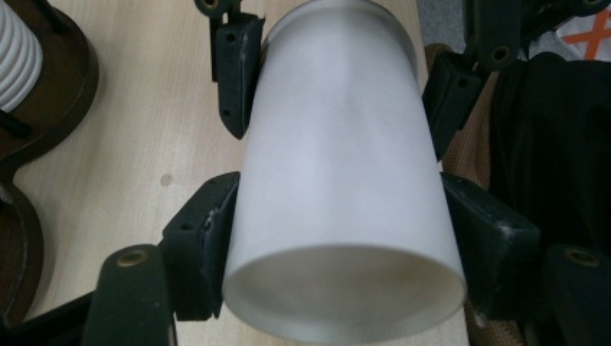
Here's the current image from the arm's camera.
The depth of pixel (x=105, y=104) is 0.173 m.
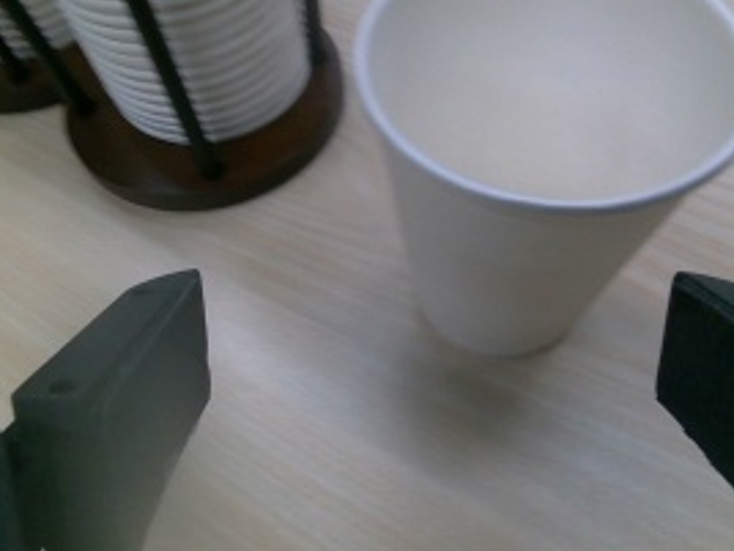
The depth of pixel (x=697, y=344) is 0.088 m.
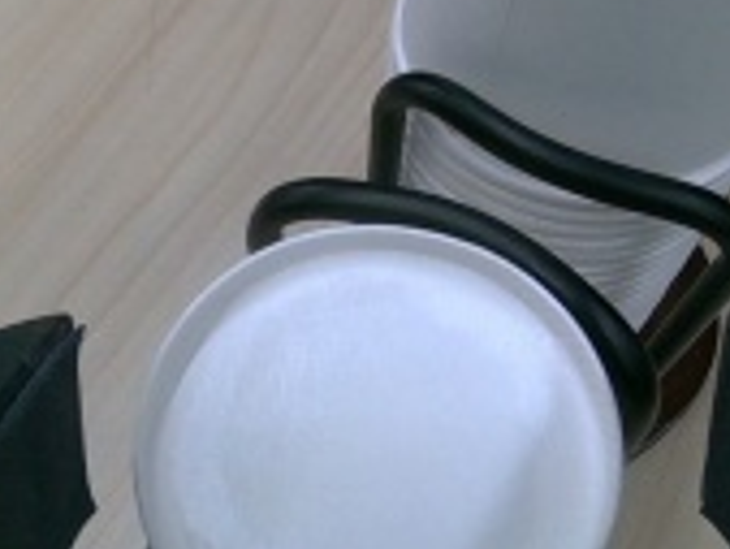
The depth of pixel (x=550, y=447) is 0.105 m.
